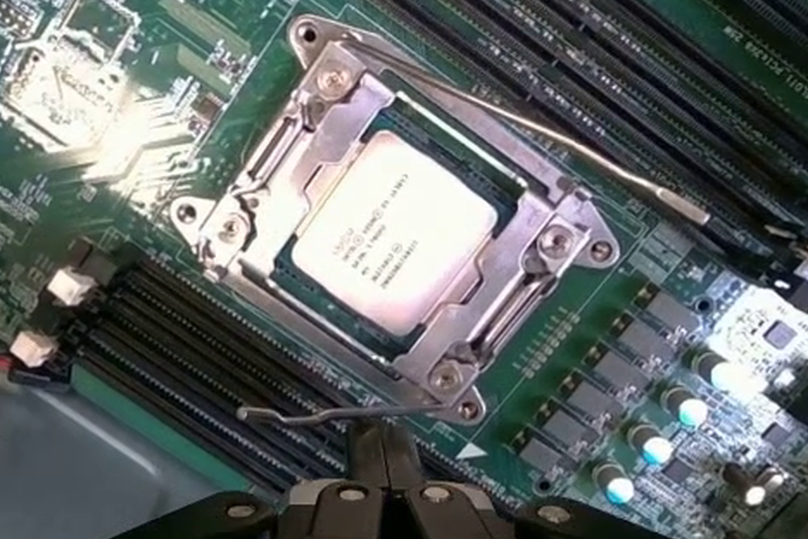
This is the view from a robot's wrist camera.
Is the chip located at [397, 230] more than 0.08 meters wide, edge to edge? nope
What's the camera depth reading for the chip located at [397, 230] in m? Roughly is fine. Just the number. 0.17
